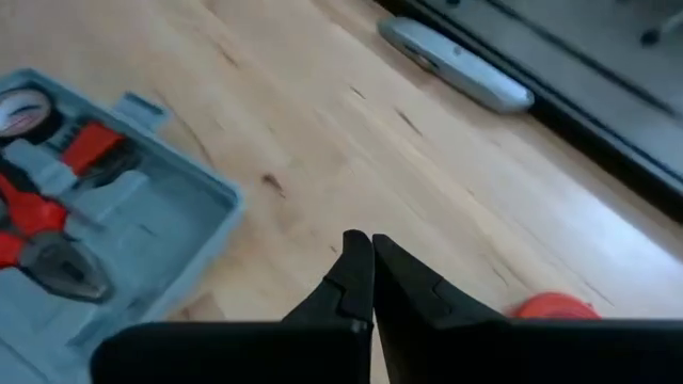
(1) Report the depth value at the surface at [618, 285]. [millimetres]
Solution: 216 millimetres.
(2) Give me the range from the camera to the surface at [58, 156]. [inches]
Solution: It's about 8.6 inches away.
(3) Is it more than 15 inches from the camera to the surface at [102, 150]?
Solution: No.
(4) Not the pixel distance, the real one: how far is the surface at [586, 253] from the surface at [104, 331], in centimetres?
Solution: Straight line: 28.9 centimetres.
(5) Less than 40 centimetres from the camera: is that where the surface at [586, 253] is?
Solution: Yes.
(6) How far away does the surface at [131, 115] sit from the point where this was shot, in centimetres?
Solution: 23.0 centimetres, roughly.
